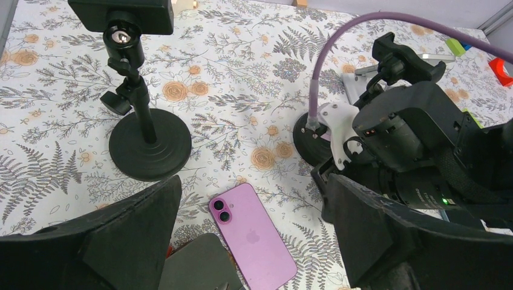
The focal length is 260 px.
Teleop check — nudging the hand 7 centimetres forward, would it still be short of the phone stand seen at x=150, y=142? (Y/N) Y
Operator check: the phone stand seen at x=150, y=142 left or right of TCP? left
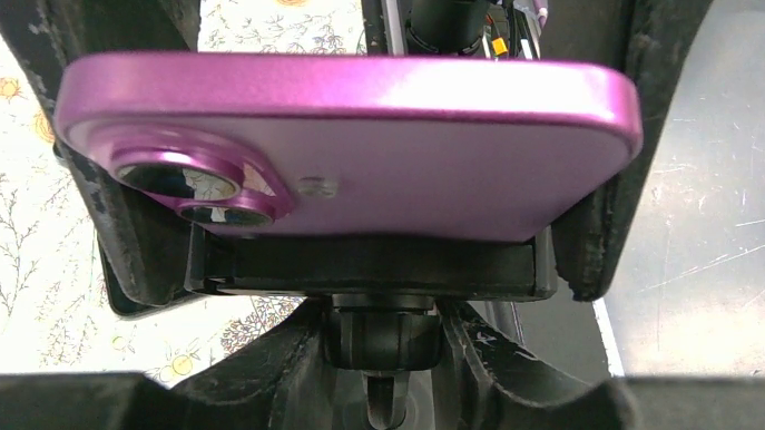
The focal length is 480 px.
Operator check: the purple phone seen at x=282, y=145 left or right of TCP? left
